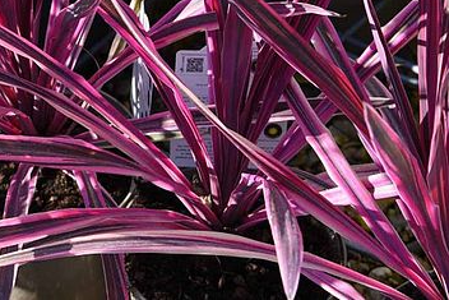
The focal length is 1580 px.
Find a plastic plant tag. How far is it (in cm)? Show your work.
Location: (200, 90)
Endpoints: (176, 52), (267, 151)
Apparent size = sqrt((267 - 176)^2 + (151 - 52)^2) = 134 px
True size: about 10.5 cm
Distance from the camera = focal length * true size / apparent size = 1580 * 10.5 / 134 = 123.8 cm
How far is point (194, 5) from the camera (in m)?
1.163
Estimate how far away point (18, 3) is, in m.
1.187
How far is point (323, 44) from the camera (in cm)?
107.9
